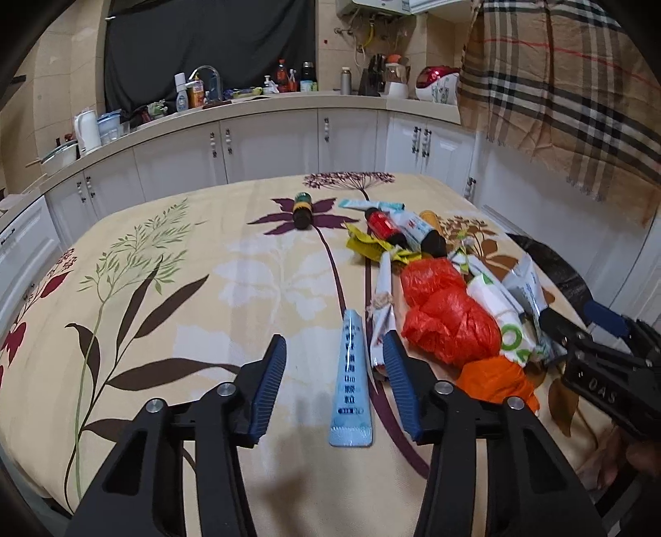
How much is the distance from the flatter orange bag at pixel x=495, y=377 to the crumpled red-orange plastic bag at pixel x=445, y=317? 4.9 cm
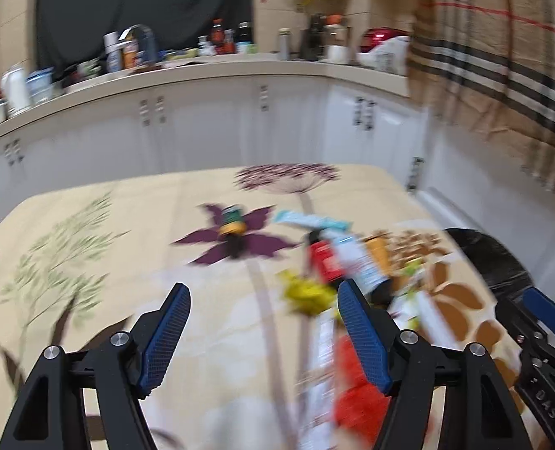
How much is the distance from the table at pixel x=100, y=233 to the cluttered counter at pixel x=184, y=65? 89.9 cm
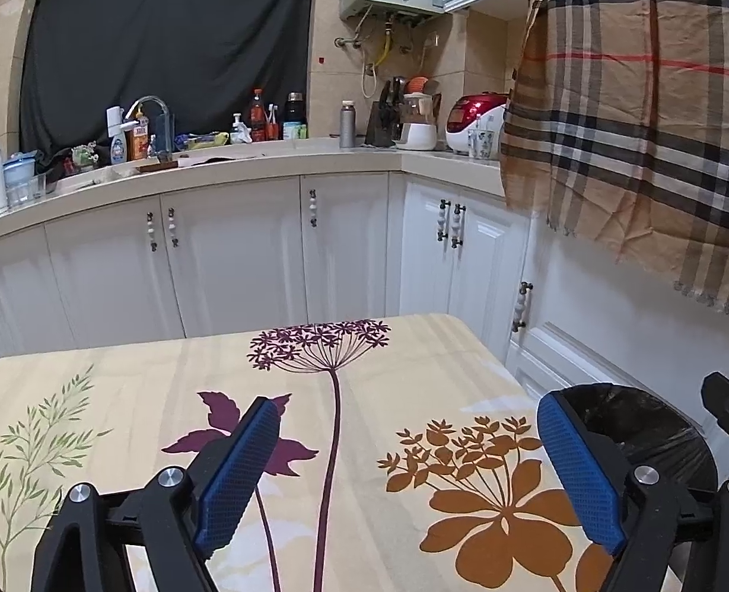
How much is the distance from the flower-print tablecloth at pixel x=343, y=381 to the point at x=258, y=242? 83.6 cm
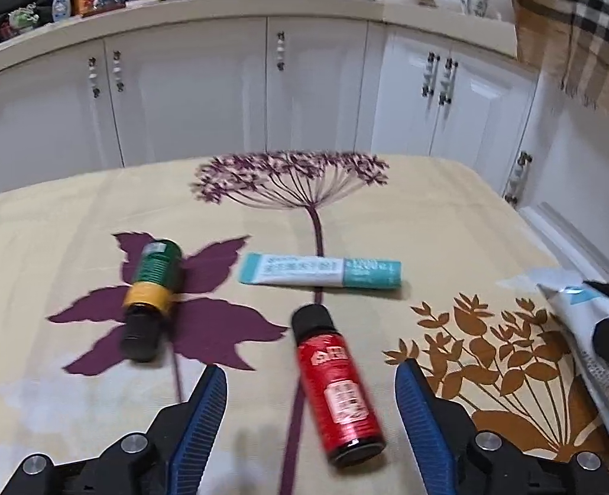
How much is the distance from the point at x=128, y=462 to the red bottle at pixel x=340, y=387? 8.3 cm
